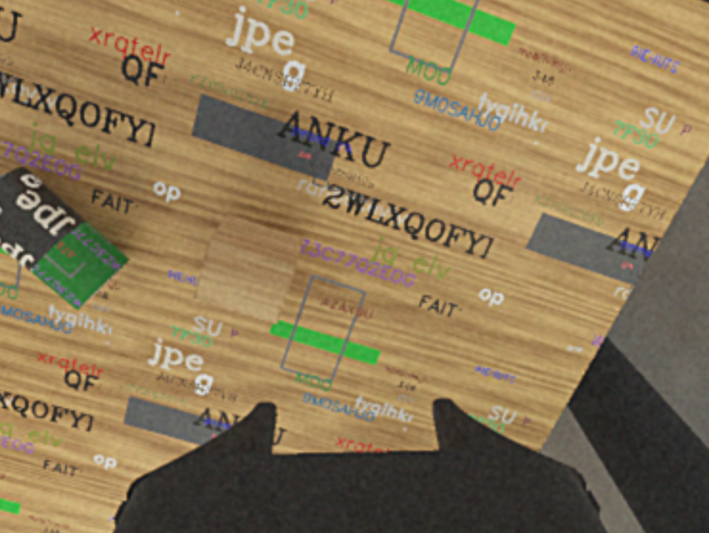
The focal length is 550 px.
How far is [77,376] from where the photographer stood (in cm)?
29.5

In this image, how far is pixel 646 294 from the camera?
775 mm

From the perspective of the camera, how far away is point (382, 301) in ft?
0.917

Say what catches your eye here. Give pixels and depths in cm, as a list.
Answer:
- battery (46, 236): 23.5 cm
- block (248, 269): 23.1 cm

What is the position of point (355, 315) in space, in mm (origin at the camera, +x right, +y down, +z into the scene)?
(1, 25, 282)

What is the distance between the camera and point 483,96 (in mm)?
243

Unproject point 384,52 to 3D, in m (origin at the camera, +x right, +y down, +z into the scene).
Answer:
(0.013, -0.093, 0.237)

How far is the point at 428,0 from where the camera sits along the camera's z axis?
0.229 meters

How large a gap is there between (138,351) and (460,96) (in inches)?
8.18

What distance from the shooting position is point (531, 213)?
10.35 inches

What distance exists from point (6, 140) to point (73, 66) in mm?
49

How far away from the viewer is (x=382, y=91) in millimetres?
242

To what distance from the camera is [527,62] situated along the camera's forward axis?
23.8 centimetres
